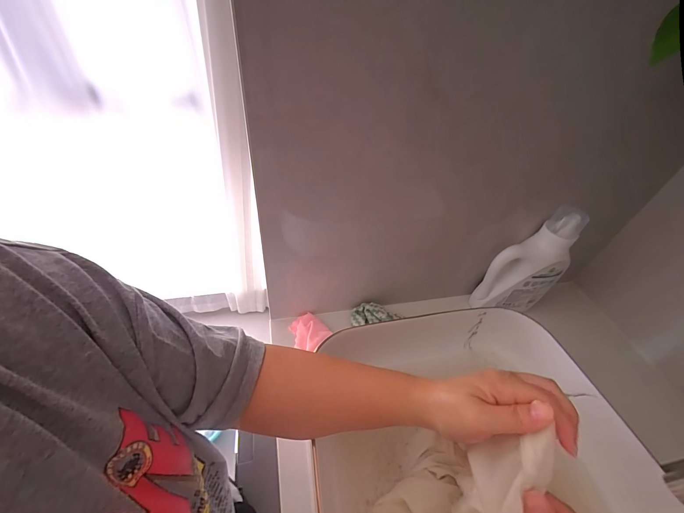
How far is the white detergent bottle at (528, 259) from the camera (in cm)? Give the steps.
Endpoints: (474, 308), (575, 207)
Physical span ≈ 26.7 cm
Span in the image = √((575 - 474)² + (308 - 207)²) = 143 px
Focal length ≈ 300 px
Distance from the camera = focal length · physical span / span in the image = 300 · 26.7 / 143 = 56.0 cm
